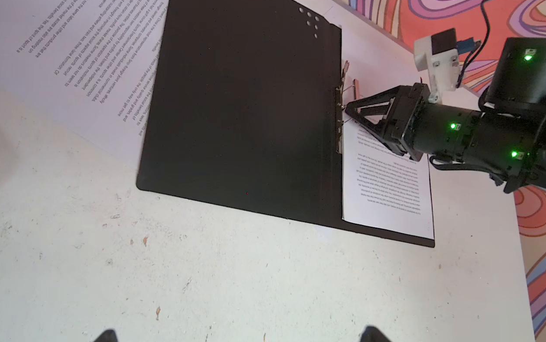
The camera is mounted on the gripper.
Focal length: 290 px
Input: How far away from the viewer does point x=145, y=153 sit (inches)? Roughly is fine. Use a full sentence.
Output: The camera's distance to point x=145, y=153 comes out to 11 in.
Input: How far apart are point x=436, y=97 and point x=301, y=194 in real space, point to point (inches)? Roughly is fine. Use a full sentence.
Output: A string stretched from point x=436, y=97 to point x=301, y=194 would measure 8 in.
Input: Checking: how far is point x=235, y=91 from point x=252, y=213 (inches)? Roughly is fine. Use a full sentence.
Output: As the crow flies, point x=235, y=91 to point x=252, y=213 is 6 in.
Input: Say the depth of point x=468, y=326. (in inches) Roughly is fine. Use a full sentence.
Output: Relative to the camera, point x=468, y=326 sits at a depth of 21 in.
